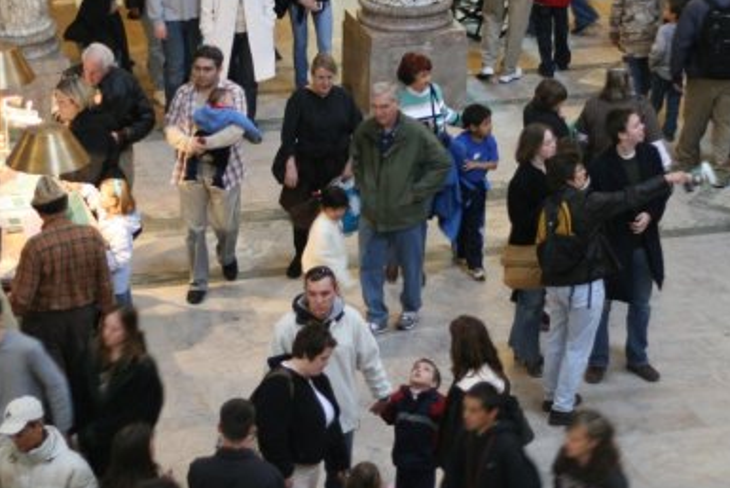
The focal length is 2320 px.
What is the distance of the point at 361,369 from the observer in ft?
33.7

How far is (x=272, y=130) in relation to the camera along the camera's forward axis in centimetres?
1586

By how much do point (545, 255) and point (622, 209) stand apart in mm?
470

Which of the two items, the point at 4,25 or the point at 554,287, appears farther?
the point at 4,25

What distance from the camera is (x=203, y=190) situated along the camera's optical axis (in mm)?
12970

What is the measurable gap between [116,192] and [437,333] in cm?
211

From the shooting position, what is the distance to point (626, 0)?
1527 centimetres

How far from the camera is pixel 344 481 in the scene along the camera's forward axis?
9854mm

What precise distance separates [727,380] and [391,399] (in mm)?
3005

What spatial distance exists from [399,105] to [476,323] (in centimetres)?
333

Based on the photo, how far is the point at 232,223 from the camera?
519 inches

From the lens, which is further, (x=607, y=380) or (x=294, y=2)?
(x=294, y=2)

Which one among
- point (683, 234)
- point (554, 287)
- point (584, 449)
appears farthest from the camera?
point (683, 234)

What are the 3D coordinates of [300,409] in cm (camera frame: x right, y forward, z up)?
(-27, 962, -68)

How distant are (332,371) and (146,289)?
343 cm

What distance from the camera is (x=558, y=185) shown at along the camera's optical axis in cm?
1125

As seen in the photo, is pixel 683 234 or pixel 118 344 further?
pixel 683 234

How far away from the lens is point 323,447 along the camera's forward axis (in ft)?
31.9

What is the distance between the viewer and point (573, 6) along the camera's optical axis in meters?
18.3

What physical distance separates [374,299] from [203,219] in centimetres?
109

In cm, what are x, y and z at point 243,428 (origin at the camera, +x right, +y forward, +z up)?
(-46, 890, -70)

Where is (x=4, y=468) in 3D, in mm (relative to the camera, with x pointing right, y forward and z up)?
(-1372, 8916, -852)

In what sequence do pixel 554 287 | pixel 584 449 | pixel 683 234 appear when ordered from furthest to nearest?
pixel 683 234 > pixel 554 287 > pixel 584 449
